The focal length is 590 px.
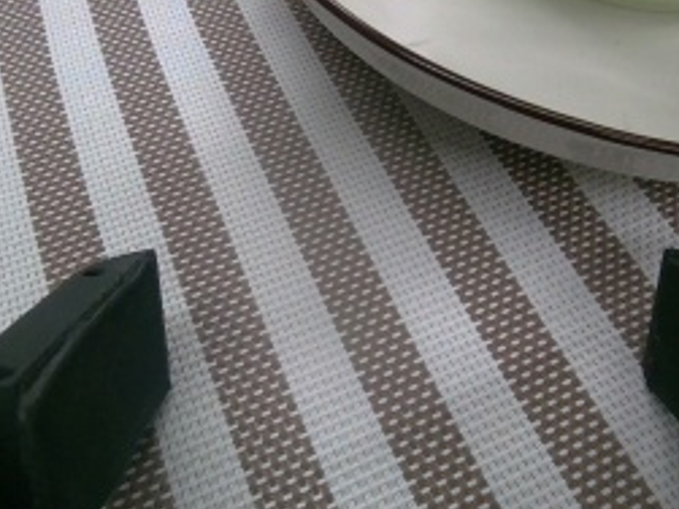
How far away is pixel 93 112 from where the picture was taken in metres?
0.13

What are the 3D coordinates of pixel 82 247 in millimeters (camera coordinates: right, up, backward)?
(-50, 1, -114)

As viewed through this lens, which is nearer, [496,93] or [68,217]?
[496,93]

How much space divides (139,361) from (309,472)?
3.3 centimetres

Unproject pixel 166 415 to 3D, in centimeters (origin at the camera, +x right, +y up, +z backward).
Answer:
(-2.9, -2.7, -9.9)

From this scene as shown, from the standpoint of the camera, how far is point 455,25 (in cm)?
13.3

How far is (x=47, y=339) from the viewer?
6.6 centimetres

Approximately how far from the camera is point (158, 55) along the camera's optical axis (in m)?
0.14

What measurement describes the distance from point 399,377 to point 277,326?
2.3 cm

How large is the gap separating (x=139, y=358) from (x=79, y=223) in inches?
1.84

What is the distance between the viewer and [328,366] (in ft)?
0.34

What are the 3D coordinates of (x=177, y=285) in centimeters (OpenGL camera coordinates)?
(-3.0, -0.6, -11.0)

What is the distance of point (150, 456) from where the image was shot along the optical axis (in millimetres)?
96

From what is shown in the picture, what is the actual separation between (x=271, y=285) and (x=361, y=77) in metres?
0.06

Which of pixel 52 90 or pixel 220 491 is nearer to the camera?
pixel 220 491

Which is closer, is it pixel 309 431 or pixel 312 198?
pixel 309 431

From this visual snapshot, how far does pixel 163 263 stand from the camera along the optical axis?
0.11 meters

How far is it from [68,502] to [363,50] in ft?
0.26

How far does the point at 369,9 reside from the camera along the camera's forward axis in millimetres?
128

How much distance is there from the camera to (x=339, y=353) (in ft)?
0.34

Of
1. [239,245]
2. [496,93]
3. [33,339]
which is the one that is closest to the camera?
[33,339]

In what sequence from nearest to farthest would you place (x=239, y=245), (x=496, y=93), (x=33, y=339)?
1. (x=33, y=339)
2. (x=496, y=93)
3. (x=239, y=245)

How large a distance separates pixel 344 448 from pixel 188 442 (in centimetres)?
2.6
